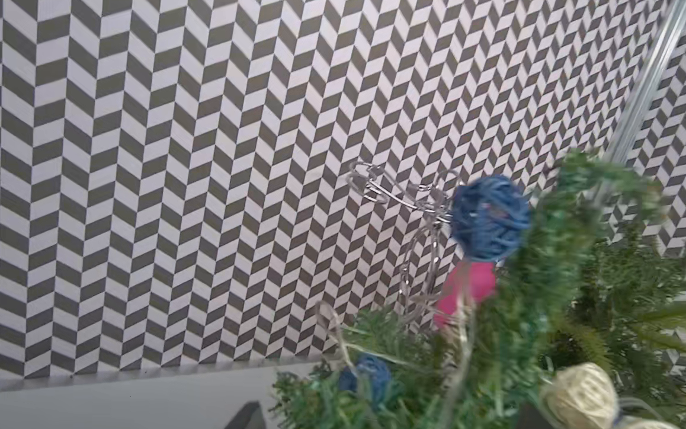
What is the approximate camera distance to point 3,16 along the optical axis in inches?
14.07

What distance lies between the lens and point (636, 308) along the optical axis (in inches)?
14.03

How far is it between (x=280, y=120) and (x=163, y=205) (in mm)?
177

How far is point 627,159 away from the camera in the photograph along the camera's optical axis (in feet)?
2.64

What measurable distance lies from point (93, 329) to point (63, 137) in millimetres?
241

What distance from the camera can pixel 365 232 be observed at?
0.65m

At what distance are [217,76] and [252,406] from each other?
1.409ft

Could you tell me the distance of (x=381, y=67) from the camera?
20.98 inches

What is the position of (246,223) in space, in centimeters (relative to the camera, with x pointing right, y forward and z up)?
(-13.4, 55.8, -1.0)

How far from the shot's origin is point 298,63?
0.49 metres

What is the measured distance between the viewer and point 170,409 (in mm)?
529

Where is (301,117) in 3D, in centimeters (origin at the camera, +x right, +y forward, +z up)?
(-5.5, 52.1, 12.3)

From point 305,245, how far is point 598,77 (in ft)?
2.00

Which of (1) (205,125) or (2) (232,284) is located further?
(2) (232,284)

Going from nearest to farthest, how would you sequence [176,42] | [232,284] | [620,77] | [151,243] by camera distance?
1. [176,42]
2. [151,243]
3. [232,284]
4. [620,77]

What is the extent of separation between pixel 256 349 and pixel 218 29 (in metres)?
0.45

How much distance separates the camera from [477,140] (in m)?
0.66

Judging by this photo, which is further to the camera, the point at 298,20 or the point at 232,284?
the point at 232,284

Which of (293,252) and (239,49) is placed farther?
(293,252)

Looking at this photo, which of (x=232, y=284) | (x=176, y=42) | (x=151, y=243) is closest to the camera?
(x=176, y=42)

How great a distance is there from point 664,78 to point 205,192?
86.2 centimetres

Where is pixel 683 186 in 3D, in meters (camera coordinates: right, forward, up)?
(0.624, 0.717, 0.050)

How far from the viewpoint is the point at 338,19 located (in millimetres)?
483
